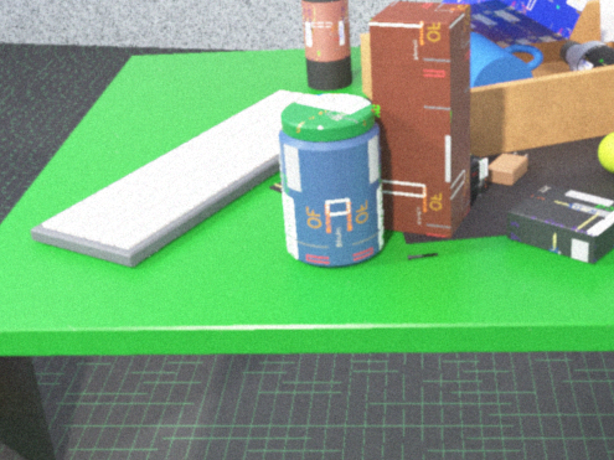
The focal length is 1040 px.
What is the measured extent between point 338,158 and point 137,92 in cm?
60.8

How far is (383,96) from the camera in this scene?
0.930 m

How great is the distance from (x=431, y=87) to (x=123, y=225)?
1.056 feet

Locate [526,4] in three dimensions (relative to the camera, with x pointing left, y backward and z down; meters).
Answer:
(-0.236, -1.132, -0.243)

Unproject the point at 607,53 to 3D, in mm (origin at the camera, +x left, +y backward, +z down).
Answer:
(-352, -1232, -206)

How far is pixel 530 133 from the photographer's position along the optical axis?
1136 millimetres

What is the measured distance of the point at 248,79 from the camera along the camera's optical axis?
143.1cm

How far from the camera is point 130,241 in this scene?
0.970 metres

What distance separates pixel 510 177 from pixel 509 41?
288mm

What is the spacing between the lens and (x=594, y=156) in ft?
3.643

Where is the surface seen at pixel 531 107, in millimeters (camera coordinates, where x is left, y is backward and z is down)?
(-241, -1123, -131)

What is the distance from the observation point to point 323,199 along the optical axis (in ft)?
2.945

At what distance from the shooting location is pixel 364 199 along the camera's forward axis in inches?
35.73

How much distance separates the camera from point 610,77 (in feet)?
3.718

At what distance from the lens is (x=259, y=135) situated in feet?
3.897
